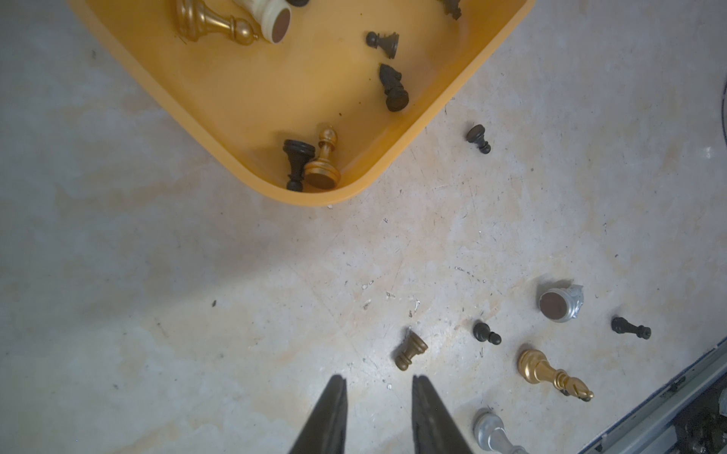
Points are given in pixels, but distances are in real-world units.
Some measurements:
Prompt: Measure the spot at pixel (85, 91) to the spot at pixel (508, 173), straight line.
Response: roughly 31 centimetres

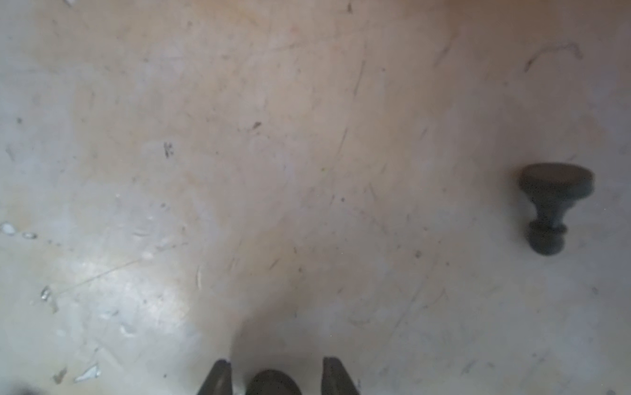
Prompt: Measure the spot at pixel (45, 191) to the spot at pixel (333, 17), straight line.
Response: roughly 10 centimetres

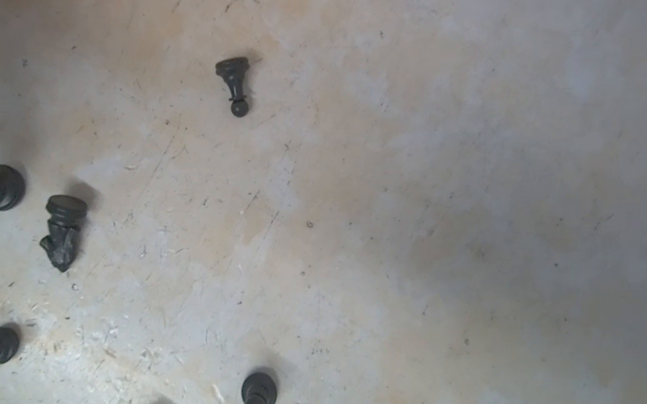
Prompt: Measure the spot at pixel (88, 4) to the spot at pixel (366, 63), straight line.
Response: roughly 14 centimetres

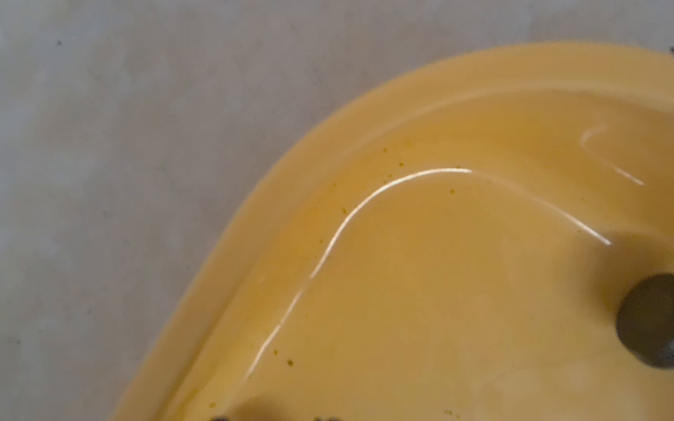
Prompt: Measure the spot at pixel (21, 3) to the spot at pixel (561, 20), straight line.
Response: roughly 14 centimetres

